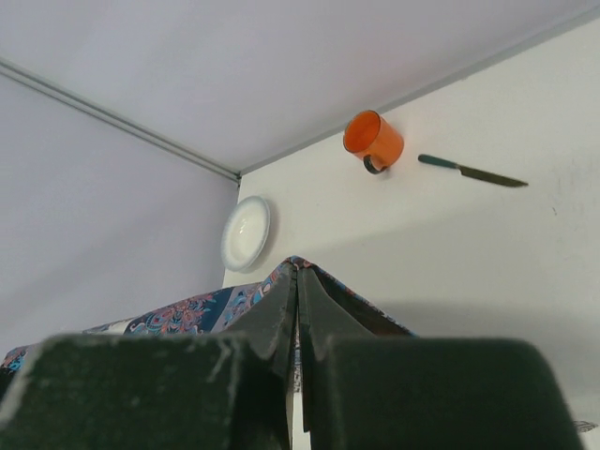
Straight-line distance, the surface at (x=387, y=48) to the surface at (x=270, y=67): two hundred thirty-two millimetres.
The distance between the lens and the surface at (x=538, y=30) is five hundred eighty millimetres.
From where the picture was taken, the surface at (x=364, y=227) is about seven hundred twenty-four millimetres away.
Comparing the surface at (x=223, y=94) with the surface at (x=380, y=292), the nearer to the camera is the surface at (x=380, y=292).
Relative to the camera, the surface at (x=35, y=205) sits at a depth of eight hundred eleven millimetres.
